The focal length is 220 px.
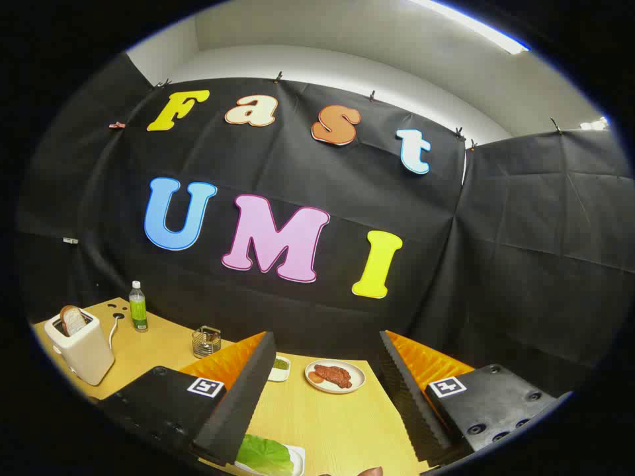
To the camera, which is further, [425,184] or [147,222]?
[425,184]

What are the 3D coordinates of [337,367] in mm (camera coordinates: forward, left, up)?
(588, -56, -483)

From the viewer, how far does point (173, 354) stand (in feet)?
1.55

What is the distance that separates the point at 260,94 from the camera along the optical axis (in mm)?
772

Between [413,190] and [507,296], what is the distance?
63.8 cm

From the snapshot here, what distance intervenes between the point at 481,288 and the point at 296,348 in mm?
795

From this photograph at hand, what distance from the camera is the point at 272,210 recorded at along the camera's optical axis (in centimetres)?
77.0

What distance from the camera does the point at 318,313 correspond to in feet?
2.56

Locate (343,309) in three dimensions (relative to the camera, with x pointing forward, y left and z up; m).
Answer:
(0.793, -0.098, -0.315)

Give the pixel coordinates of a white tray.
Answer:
(298, 461)

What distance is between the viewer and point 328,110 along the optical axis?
2.659 feet

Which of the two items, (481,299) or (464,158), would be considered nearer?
(481,299)

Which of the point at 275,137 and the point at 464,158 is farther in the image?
the point at 464,158

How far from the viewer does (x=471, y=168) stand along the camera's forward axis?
0.83 m

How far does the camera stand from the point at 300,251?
0.78 meters

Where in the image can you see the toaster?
(80, 347)

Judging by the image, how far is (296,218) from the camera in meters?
0.78

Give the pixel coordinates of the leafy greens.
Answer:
(262, 455)

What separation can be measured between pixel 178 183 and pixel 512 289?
4.452ft

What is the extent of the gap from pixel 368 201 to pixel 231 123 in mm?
700
